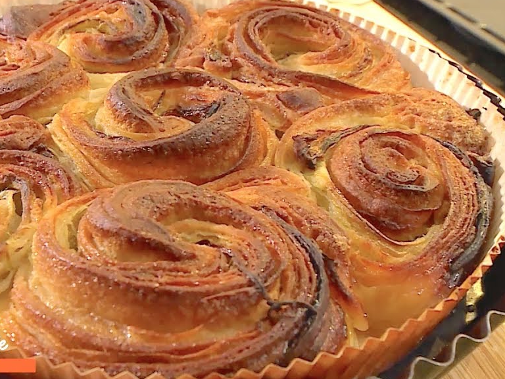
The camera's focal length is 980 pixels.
Input: What is the Euclidean distance between the golden brown pastry swirl at (169, 284) and the kouign-amann pastry at (168, 190)? Tell me briefly.
Output: Just about 41 millimetres.
Input: How far back from the lens is the golden brown pastry swirl at (169, 284)? Tell me briefly.
Output: Roughly 288 millimetres.
Input: Guess the length of the golden brown pastry swirl at (169, 284). Answer in a sentence.
Output: I make the golden brown pastry swirl at (169, 284) about 94 millimetres.
